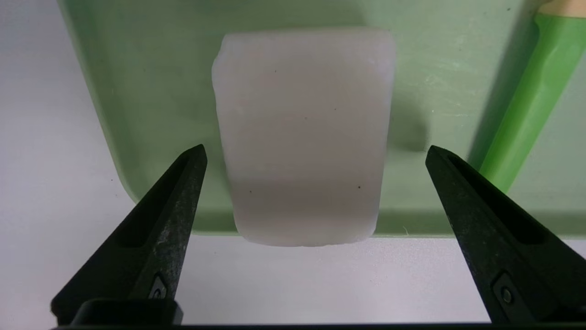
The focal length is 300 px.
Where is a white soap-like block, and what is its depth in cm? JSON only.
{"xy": [302, 133], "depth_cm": 10.2}
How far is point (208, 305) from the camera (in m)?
0.194
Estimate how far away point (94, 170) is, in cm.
14.8
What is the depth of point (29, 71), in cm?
12.6
